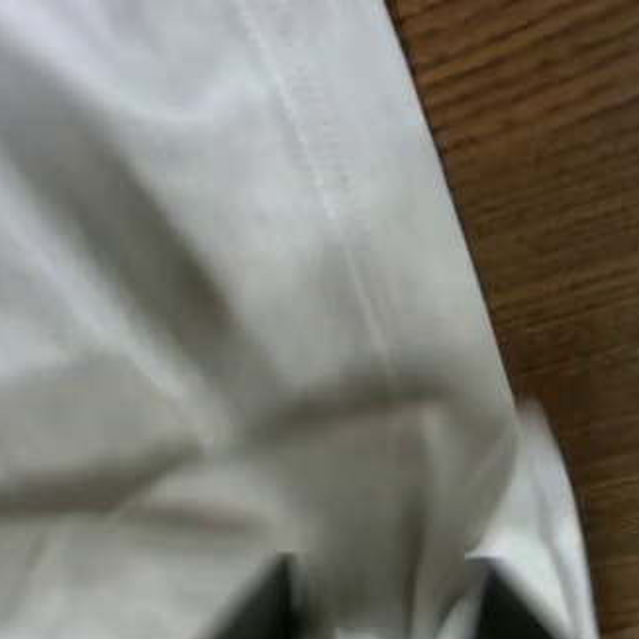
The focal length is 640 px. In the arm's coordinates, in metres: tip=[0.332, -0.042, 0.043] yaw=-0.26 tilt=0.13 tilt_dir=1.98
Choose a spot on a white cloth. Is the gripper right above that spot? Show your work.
White cloth: at (138, 369)
Where the gripper would land: (415, 433)
Gap right in the image ≈ -0.064 m
Gap up in the image ≈ 0.013 m
Image right, in the arm's axes = (cos(yaw), sin(yaw)) = (cos(-0.26), sin(-0.26)) = (0.966, -0.257)
Image up, in the arm's axes = (-sin(yaw), cos(yaw)) = (0.257, 0.966)
Move = gap right * image right + gap up * image up = -0.064 * (0.966, -0.257) + 0.013 * (0.257, 0.966) = (-0.058, 0.029) m
New position = tip + move = (0.332, -0.042) + (-0.058, 0.029) = (0.274, -0.013) m
Distance to move = sqrt((-0.058)^2 + 0.029^2) = 0.065 m
Lined up (within 0.02 m)? 0.065 >= 0.02, so no
